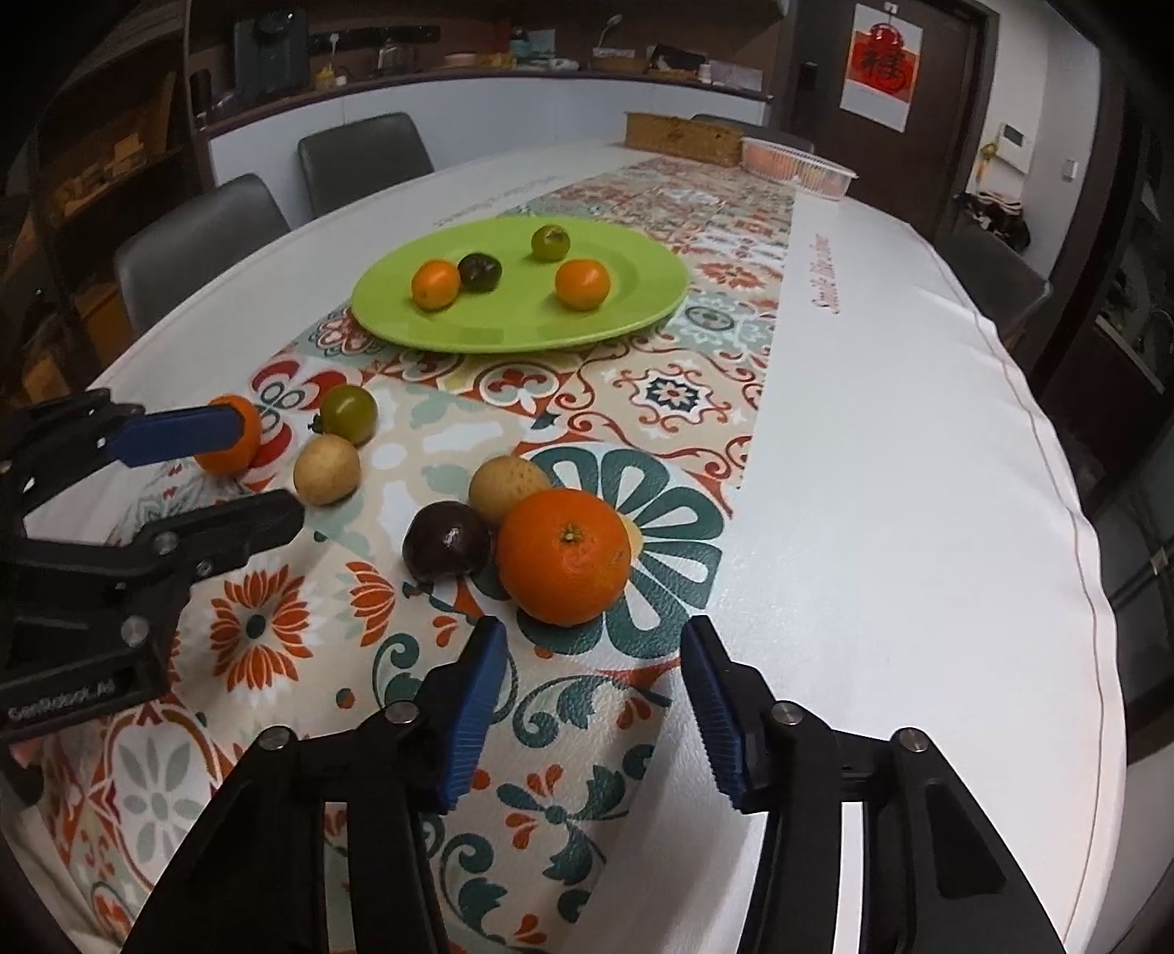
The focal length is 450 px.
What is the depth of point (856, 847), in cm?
9.4
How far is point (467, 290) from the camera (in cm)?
26.3
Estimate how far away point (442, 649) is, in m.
0.132
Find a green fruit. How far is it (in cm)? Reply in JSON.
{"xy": [348, 412], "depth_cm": 16.7}
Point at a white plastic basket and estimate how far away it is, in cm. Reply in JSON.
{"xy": [780, 164], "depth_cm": 67.0}
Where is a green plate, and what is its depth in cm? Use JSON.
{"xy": [519, 316], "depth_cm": 24.4}
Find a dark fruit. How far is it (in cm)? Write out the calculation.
Location: (446, 541)
Edge pixels: (437, 502), (452, 575)
Apparent size = √((452 − 437)² + (575 − 502)²) = 75 px
Real size ≈ 2.4 cm
Distance = focal length × real size / apparent size = 450 × 2.4 / 75 = 14.4 cm
